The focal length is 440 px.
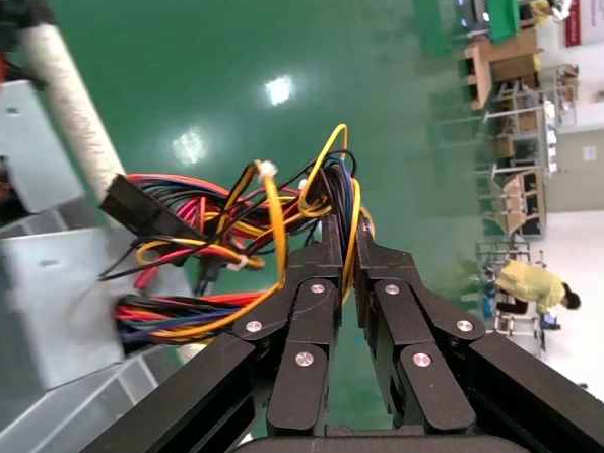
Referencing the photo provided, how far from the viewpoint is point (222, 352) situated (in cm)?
9.5

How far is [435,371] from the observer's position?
0.086m

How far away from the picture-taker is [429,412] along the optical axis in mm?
76

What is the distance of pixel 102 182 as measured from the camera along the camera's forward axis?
366mm

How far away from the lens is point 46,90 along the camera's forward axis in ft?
1.105

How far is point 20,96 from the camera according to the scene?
23.2 centimetres
